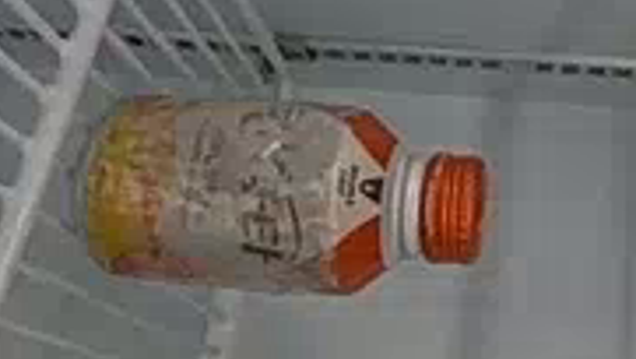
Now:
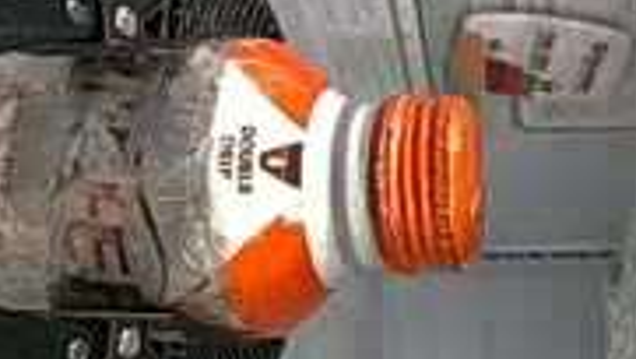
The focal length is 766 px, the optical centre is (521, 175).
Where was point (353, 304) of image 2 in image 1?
[482, 119]
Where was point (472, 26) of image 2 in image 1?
out of view
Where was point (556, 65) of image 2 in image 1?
out of view
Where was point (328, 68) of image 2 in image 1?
out of view
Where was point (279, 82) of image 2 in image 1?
moved
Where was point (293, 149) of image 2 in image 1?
moved
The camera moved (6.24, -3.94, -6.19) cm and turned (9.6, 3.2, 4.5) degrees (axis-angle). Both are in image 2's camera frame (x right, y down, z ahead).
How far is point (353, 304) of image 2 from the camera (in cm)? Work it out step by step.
Match in image 1: (482, 119)
Lens distortion: small
With the camera's turn undone = (482, 119) rotated by (-9.6, -3.2, -4.5) degrees = (440, 253)
Disparity in x = 440 - 353 = 87 px
Pixels from centre = 440 - 521 = -81 px
Depth = (focal length * move right - pixels from centre * move ahead) / disparity = (766 * 6.24 - (-81) * (-6.19)) / 87 = (4779.84 - 501.39) / 87 = 4278.45 / 87 = 49.2 cm
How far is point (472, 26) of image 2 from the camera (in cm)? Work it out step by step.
Match in image 1: out of view, so can't triangulate
Estimated depth ≈ 29.8 cm
